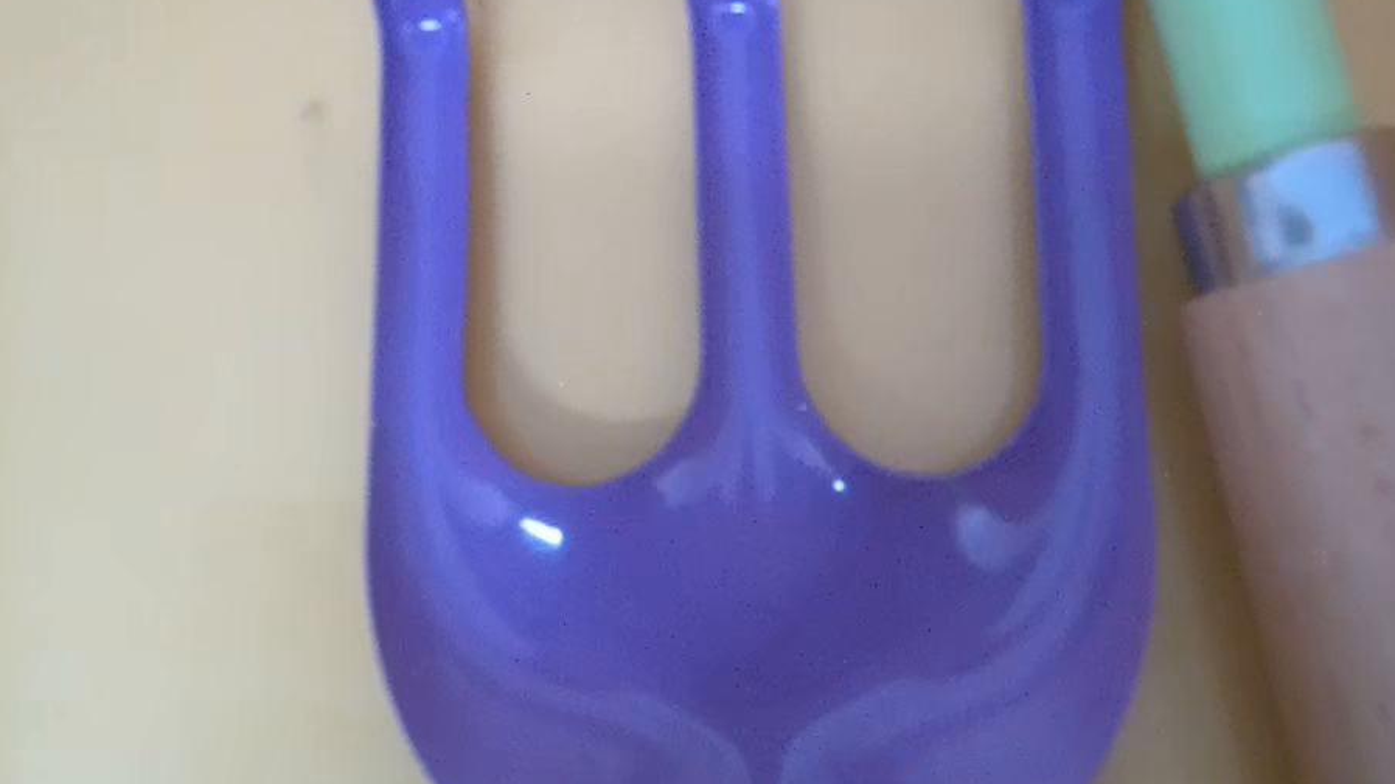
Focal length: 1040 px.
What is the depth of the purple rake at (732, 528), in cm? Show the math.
Actual size: about 7.2 cm
Edge pixels: (367, 549), (1152, 505)
Apparent size = sqrt((1152 - 367)^2 + (549 - 505)^2) = 786 px
Distance = focal length * actual size / apparent size = 1040 * 7.2 / 786 = 9.5 cm
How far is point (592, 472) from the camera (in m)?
0.101
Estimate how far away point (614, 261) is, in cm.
10.3
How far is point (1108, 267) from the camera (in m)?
0.095
